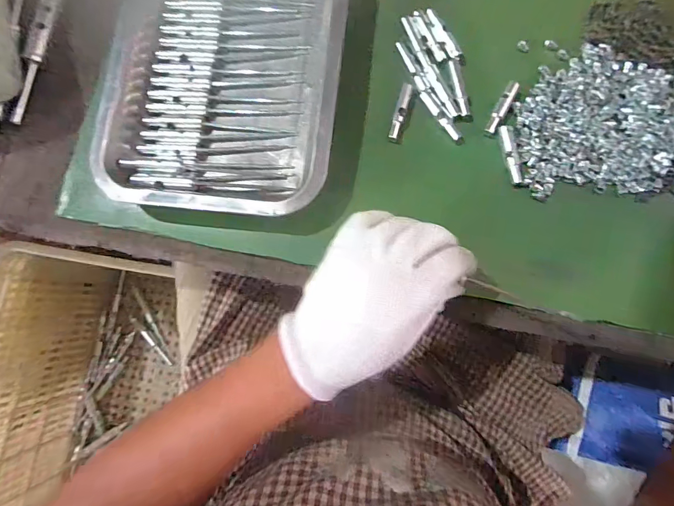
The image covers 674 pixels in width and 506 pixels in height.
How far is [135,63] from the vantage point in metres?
0.354

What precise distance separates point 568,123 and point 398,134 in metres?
0.146

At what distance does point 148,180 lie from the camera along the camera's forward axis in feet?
1.084

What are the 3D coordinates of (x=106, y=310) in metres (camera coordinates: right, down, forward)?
(-0.513, 0.128, 0.923)

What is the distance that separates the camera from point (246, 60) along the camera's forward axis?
1.171 ft

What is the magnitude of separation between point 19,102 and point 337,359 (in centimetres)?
36.4

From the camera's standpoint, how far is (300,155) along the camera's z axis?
34.0 cm

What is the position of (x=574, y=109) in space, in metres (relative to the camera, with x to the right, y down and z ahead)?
(0.205, -0.123, 0.328)

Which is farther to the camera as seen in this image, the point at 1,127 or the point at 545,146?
the point at 1,127

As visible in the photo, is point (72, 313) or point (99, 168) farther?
point (72, 313)

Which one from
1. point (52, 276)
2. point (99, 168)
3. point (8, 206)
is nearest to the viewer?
point (99, 168)

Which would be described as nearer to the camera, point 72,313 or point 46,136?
point 46,136

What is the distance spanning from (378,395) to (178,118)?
32.3 centimetres

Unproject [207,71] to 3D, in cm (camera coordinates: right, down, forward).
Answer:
(-11.3, -16.0, 35.5)

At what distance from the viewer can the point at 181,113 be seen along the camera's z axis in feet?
1.147

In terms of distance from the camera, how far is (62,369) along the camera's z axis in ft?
2.852

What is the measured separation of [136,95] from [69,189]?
0.097 metres

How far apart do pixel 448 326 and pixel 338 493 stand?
0.252 meters

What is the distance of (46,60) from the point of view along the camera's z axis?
37.4 cm

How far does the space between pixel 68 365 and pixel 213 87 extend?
2.616 feet

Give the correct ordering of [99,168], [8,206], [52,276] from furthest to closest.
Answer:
1. [52,276]
2. [8,206]
3. [99,168]

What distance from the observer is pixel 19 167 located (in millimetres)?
370

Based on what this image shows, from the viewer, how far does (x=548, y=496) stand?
439 mm
